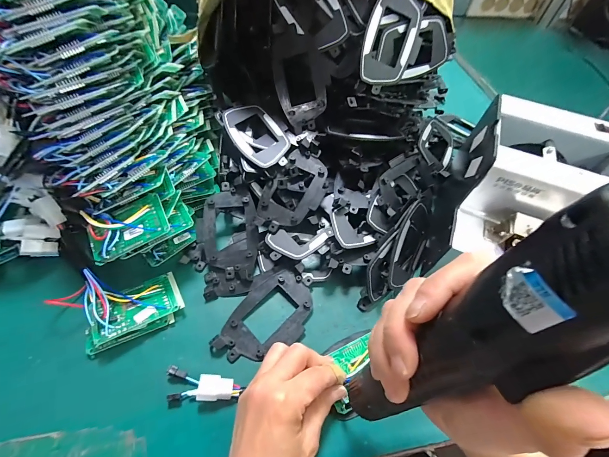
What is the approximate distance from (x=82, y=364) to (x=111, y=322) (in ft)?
0.15

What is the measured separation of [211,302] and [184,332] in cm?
3.9

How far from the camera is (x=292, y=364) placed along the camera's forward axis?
22.8 cm

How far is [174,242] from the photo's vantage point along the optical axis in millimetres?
339

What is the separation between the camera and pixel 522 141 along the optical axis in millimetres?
308

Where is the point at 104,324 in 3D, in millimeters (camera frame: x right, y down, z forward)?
(-189, 91, 264)

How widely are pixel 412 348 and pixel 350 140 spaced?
265 mm

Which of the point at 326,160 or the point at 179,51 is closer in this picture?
the point at 326,160

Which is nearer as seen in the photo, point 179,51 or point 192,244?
point 192,244

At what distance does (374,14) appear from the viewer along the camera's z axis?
0.31m

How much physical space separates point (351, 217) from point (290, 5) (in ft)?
0.84

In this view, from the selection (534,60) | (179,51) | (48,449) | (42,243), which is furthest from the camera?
(534,60)

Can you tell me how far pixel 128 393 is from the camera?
255 mm

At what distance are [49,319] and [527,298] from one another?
393 mm

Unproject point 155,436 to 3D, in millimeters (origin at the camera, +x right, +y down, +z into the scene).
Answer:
(-128, 178, 239)

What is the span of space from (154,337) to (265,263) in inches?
5.33

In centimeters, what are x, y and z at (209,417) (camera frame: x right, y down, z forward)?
(-8.5, 17.0, 24.9)

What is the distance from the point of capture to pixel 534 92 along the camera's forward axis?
2.892ft

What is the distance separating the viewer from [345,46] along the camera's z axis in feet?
1.12

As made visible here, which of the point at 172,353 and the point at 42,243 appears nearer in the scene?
the point at 172,353

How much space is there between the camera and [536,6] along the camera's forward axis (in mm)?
811

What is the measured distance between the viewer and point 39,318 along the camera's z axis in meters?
0.28

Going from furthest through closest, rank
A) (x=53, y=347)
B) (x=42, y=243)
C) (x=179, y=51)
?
1. (x=179, y=51)
2. (x=42, y=243)
3. (x=53, y=347)
